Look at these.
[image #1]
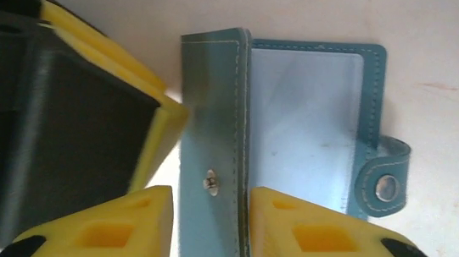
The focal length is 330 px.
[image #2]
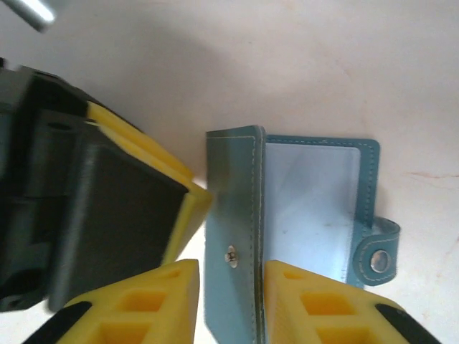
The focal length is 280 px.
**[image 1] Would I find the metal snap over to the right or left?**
right

